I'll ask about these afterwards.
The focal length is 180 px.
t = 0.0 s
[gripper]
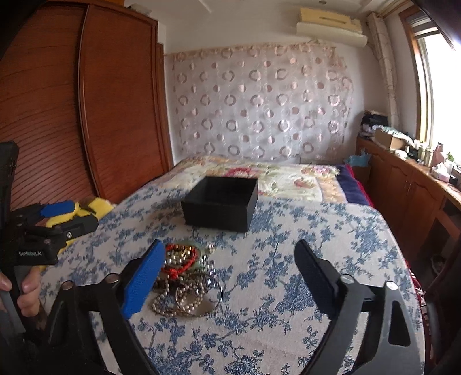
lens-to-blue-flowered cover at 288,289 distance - 204mm
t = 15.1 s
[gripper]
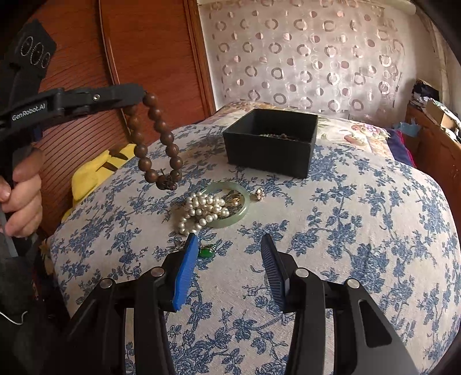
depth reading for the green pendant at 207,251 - 166mm
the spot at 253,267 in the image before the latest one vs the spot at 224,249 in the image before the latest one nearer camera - the spot at 253,267 in the image before the latest one
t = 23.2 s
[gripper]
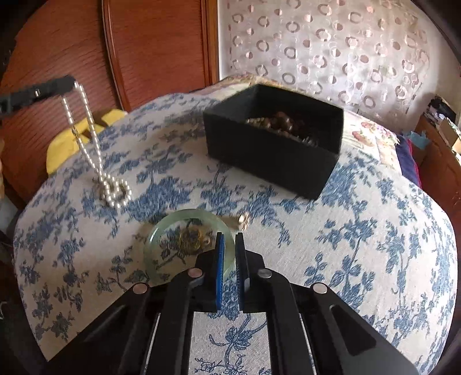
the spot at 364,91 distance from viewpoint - 1176mm
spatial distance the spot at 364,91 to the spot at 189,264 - 2084mm
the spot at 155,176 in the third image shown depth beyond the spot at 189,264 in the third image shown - 58mm
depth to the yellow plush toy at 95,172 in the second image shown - 505mm
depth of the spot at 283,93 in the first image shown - 1742mm
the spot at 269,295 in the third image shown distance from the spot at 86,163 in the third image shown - 292mm
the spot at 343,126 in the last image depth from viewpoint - 141mm
